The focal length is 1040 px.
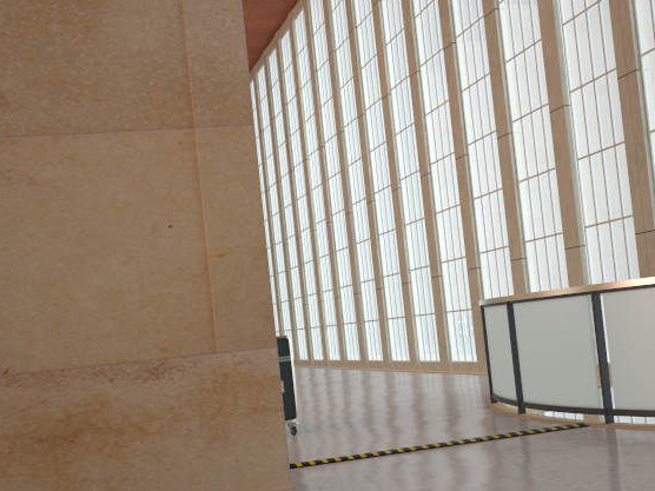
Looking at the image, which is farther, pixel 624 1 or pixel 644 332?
pixel 624 1

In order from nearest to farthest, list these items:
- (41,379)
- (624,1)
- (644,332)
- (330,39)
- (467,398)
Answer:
(41,379)
(644,332)
(467,398)
(624,1)
(330,39)

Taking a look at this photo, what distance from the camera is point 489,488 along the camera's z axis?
9.18m

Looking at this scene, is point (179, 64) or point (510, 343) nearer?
point (179, 64)

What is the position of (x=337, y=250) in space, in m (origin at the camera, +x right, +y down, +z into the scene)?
(0.47, 0.23, 47.78)

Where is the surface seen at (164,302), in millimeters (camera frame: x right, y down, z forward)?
(-1463, 511, 9404)

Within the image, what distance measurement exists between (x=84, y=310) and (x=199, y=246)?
117 cm

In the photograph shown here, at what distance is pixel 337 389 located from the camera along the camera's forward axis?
26.6m

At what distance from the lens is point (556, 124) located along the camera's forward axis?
26.2 meters

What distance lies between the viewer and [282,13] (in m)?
52.3

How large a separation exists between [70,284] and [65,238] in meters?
0.41

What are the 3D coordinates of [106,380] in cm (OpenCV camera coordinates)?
(-194, 119, 918)

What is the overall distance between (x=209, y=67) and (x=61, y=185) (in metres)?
1.72

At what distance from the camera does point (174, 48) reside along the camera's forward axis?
968cm

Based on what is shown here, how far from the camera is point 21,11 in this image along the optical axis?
937 centimetres

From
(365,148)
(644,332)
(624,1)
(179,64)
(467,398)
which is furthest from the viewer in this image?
(365,148)

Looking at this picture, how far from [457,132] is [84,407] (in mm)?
24717

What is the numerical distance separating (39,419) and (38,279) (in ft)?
3.98

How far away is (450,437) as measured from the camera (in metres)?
13.4

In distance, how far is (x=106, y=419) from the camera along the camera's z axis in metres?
9.14

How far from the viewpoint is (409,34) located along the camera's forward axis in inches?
1419

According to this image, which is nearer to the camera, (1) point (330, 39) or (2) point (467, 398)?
(2) point (467, 398)

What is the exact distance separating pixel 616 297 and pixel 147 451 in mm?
6225
